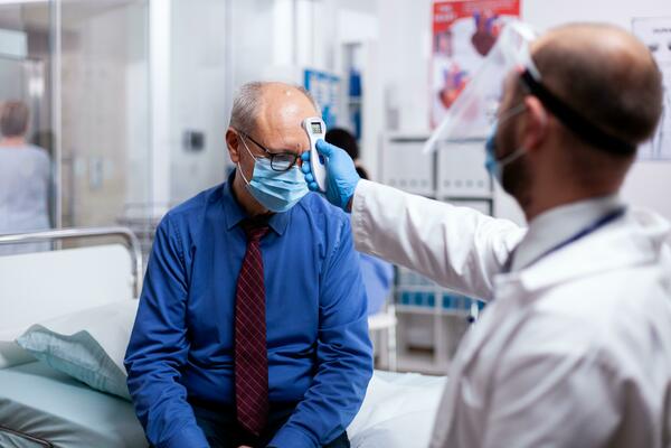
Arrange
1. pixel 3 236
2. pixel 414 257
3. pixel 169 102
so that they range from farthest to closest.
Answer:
1. pixel 169 102
2. pixel 3 236
3. pixel 414 257

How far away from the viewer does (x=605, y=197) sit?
39.8 inches

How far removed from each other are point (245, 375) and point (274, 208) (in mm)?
389

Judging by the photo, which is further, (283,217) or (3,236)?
(3,236)

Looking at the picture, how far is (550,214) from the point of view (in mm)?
1018

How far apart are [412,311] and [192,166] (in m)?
1.72

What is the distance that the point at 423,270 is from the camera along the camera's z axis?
61.4 inches

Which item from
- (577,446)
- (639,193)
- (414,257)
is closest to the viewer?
(577,446)

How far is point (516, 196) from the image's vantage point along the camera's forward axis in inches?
42.8

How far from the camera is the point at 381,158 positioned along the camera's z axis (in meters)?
4.68

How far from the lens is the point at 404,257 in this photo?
5.13 feet

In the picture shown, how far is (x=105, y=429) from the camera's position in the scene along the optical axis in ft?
5.90

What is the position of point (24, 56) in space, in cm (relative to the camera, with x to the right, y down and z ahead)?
(-155, -83, 369)

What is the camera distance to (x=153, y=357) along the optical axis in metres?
1.68

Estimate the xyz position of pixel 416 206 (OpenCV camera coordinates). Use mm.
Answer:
(170, -36, 1558)

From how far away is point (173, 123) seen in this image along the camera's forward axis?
15.4ft

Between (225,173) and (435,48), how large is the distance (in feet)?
5.37

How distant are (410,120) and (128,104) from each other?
1.88m

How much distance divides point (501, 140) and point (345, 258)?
0.81 meters

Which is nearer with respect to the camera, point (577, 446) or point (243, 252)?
point (577, 446)

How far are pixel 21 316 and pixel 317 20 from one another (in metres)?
3.74

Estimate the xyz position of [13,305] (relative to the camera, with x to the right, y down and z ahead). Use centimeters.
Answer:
(-101, 26, 233)

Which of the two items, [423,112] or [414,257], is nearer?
[414,257]
